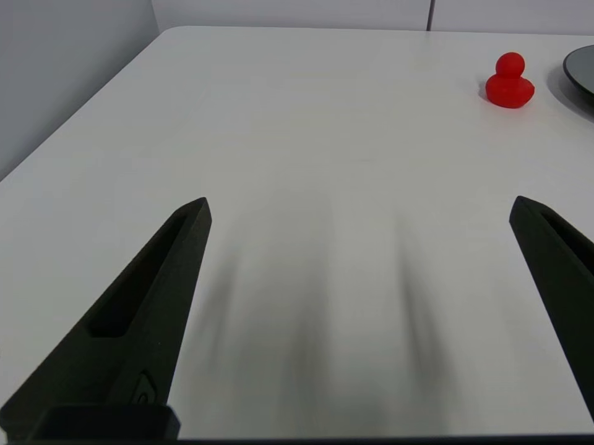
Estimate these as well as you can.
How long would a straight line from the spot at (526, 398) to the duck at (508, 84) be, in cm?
30.7 cm
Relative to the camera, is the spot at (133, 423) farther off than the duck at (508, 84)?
No
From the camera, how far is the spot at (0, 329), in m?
0.218 m
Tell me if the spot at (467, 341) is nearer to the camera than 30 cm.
Yes
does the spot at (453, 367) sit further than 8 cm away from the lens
Yes
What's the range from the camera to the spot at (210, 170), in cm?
31.8 cm
